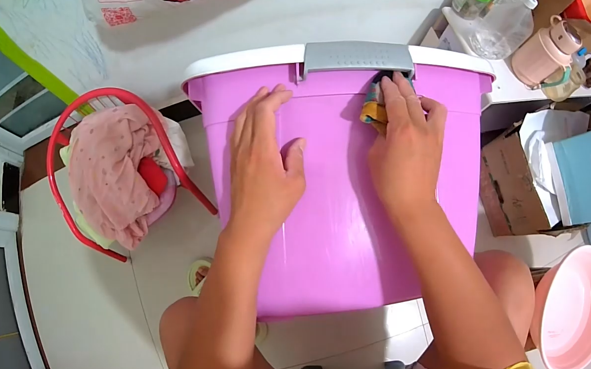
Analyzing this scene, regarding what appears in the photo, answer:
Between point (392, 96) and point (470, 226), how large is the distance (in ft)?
0.686

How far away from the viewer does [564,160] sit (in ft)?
1.913

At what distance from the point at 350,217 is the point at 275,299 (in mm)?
133

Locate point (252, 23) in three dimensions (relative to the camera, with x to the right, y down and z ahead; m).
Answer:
(-0.105, -0.356, 0.602)

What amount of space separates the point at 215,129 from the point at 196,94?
4.8cm

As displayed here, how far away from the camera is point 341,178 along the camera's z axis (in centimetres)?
32.8

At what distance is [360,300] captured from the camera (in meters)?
0.333

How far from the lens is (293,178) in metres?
0.287

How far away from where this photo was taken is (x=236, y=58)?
0.307 meters

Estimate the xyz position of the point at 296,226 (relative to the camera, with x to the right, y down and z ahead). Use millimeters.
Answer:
(1, 46, 334)

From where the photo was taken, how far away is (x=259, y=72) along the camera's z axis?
32.5 cm

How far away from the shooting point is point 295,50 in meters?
0.299

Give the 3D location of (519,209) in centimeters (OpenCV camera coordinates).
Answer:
(61.4, 5.9, 67.1)

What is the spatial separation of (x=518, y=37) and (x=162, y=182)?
2.847 feet

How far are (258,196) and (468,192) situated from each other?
0.268 metres

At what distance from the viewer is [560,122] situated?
72.1cm

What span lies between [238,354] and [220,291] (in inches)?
2.74

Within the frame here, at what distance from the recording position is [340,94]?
327 mm
